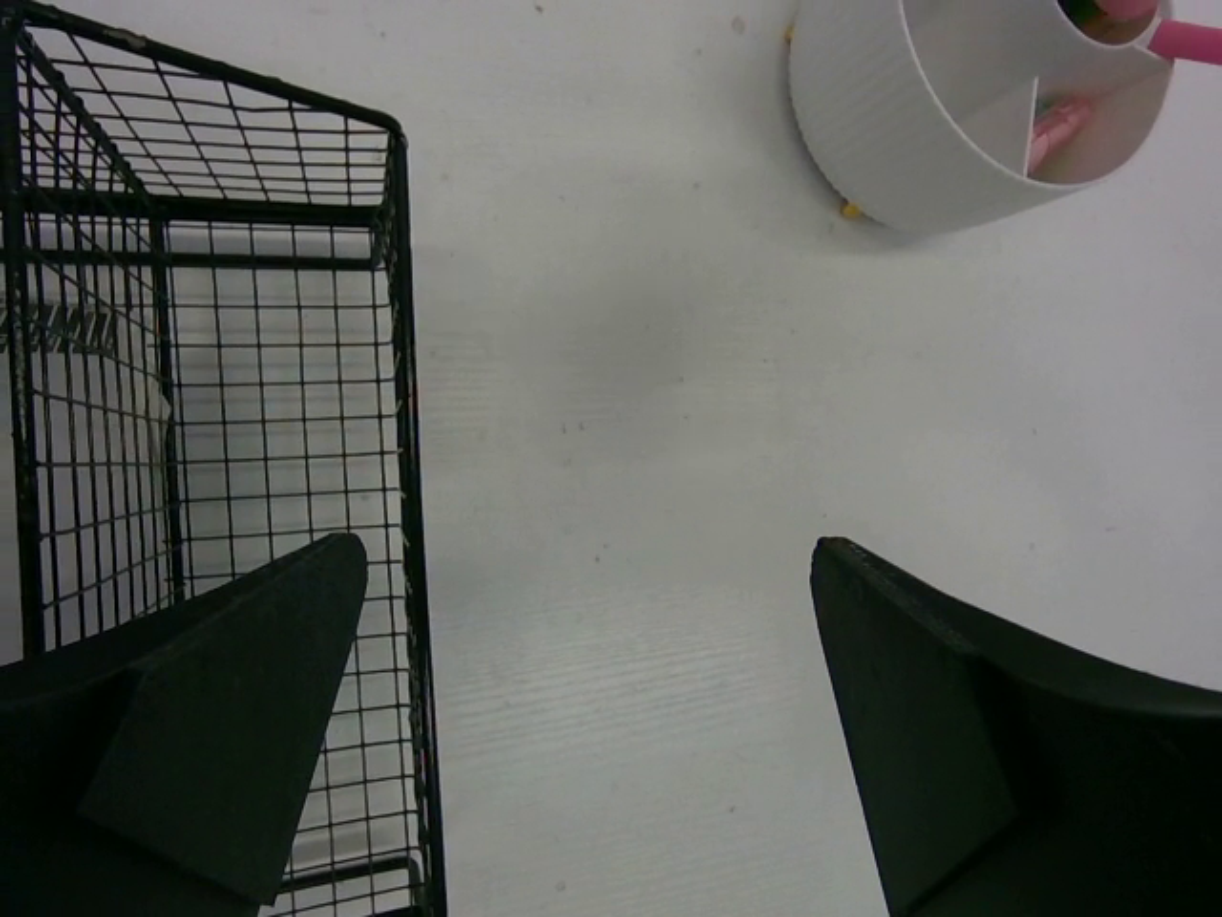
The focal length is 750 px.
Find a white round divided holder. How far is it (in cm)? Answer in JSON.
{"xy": [913, 94], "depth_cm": 27.8}
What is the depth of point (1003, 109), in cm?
30.1
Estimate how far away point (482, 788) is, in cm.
31.2
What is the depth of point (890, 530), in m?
0.380
